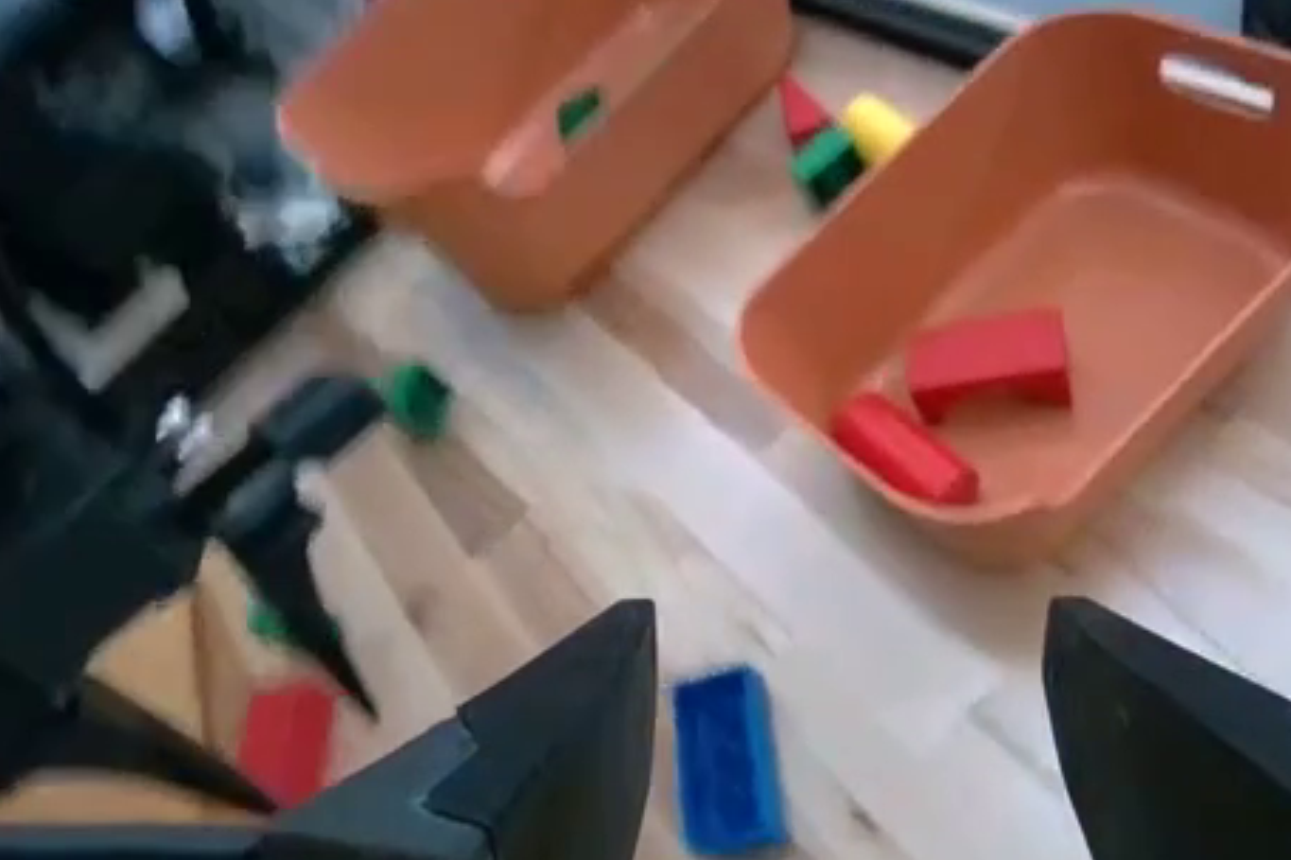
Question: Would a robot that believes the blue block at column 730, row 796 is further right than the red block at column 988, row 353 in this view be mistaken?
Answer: Yes

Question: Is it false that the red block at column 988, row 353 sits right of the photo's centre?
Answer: No

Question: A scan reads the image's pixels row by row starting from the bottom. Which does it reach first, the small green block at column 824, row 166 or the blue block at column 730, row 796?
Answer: The blue block

